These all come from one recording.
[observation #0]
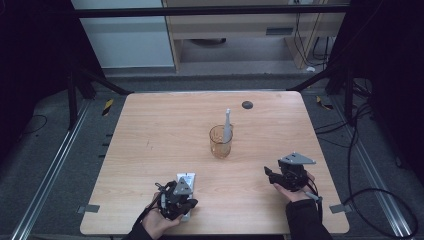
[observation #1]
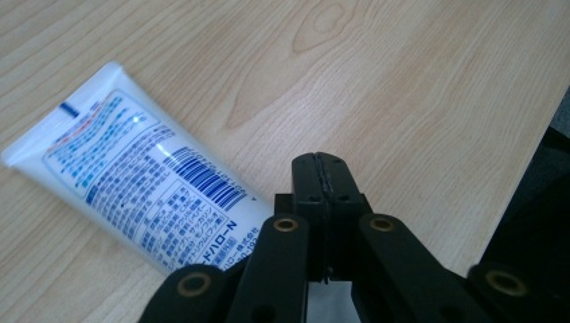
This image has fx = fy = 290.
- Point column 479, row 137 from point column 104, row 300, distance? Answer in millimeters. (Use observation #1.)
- 189 millimetres
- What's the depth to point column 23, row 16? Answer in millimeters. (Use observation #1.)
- 152 millimetres
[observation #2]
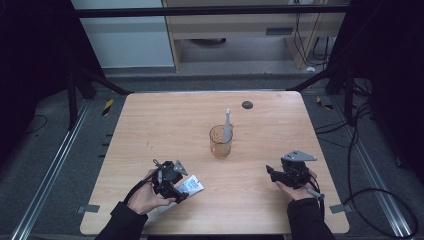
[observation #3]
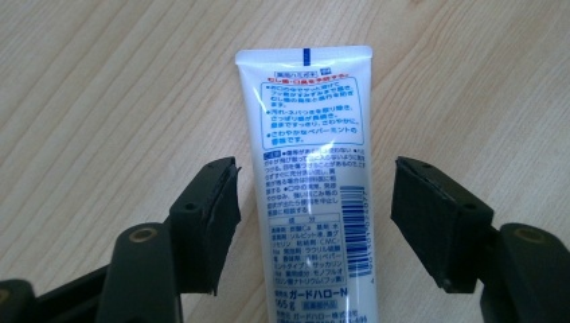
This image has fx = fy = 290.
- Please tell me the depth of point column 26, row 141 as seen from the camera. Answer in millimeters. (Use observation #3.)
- 138 millimetres
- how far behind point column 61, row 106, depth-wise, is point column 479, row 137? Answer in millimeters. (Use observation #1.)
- 30 millimetres
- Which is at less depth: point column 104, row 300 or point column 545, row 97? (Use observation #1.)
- Point column 104, row 300
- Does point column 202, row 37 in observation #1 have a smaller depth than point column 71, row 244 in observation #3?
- No
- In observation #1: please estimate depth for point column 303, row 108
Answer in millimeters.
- 148 millimetres
